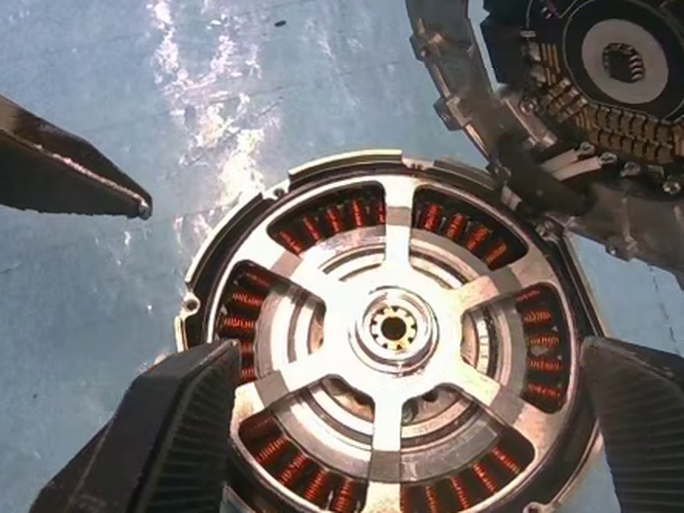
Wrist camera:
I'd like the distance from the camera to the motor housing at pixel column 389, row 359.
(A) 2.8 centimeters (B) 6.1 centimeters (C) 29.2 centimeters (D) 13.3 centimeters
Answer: D
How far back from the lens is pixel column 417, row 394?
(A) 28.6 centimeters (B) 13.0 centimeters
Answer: B
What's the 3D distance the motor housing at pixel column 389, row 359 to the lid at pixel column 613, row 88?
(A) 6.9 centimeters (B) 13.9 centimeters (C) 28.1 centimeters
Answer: A
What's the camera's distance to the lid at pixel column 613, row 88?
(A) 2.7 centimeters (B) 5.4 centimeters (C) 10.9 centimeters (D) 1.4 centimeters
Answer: C
